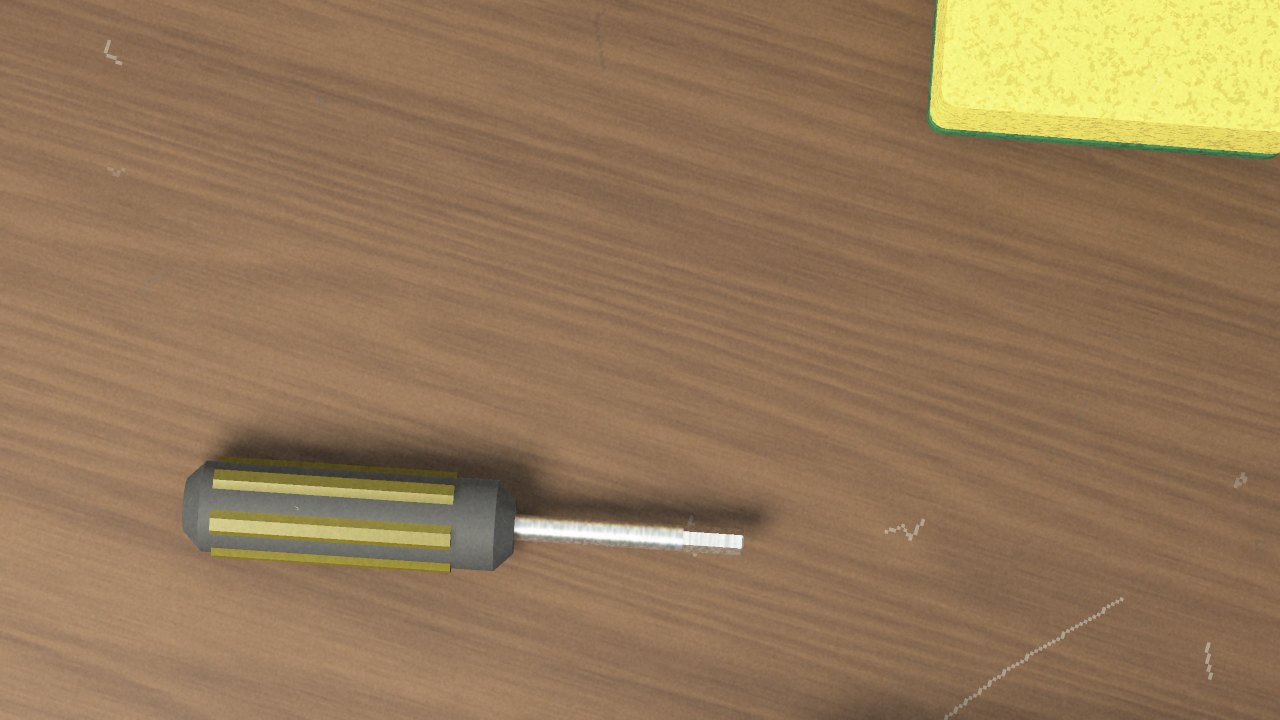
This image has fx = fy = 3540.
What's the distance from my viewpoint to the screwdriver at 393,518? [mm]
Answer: Depth: 576mm.
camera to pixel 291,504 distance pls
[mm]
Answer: Pixel 291,504 sits about 576mm away.
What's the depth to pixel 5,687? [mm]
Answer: Around 590mm.
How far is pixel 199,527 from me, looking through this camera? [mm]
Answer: 577mm from the camera.
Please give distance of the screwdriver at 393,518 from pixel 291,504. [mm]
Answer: Best guess: 17mm.
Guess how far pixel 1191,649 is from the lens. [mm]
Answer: Pixel 1191,649 sits about 590mm away.
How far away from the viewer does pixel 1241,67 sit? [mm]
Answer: It's about 564mm away.
